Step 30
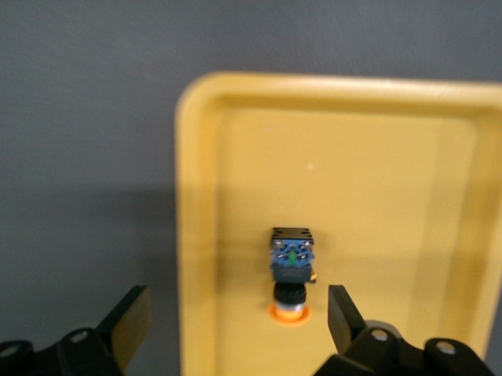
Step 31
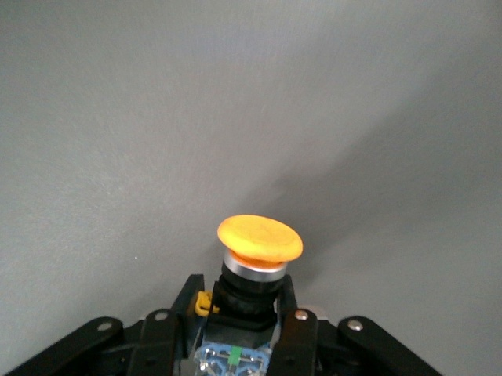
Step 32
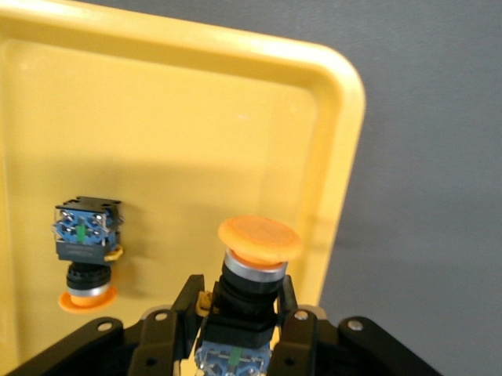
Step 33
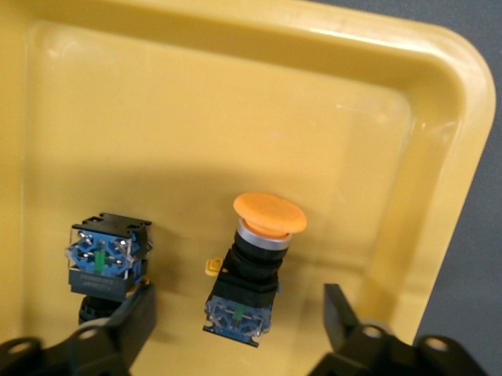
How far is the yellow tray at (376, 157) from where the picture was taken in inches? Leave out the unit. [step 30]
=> 10.1
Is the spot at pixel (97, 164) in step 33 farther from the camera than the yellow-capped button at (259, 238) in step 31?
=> yes
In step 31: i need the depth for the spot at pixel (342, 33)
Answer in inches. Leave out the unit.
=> 7.0
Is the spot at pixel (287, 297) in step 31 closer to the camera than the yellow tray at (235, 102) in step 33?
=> yes
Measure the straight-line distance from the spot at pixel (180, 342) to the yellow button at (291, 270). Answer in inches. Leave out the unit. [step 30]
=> 5.9
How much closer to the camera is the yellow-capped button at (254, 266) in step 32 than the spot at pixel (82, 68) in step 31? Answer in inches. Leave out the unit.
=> 1.8
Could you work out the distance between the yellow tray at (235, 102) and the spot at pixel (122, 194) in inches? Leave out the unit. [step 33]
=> 3.4
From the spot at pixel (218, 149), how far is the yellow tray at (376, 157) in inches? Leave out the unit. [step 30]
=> 5.3
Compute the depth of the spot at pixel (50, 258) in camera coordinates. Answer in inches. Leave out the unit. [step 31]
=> 8.1
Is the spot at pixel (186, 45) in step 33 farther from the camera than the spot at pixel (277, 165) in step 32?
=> no
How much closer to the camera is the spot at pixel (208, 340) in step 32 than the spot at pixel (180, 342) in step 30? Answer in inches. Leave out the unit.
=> 6.6
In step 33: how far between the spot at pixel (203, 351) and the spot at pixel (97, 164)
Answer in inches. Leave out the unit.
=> 5.5
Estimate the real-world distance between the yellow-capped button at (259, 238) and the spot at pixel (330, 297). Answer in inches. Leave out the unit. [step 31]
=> 4.5
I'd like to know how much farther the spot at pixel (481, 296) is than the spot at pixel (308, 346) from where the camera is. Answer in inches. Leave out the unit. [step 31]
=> 4.9
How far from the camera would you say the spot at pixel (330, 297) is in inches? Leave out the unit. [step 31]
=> 8.4
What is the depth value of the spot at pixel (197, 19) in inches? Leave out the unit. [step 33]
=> 5.4
